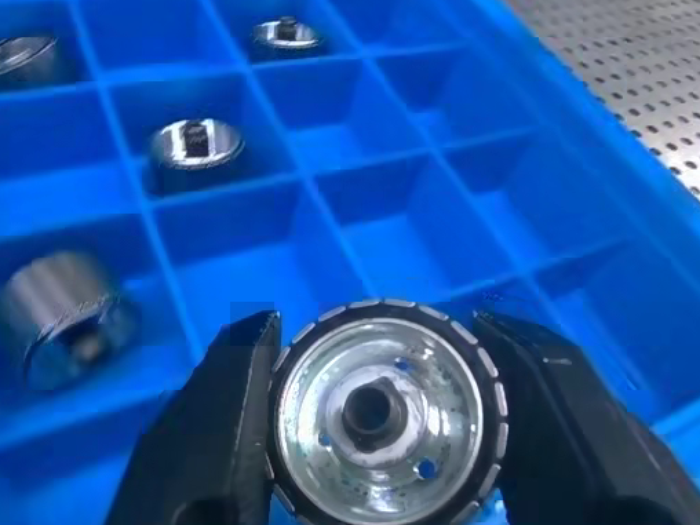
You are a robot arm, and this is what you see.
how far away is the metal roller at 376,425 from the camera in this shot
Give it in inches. 3.4 inches
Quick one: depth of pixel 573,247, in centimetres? 20.7 centimetres
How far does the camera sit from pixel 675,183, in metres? 0.182 metres
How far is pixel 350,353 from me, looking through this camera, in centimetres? 9.2 centimetres
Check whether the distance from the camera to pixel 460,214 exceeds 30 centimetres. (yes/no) no
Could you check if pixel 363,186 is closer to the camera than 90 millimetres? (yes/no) no
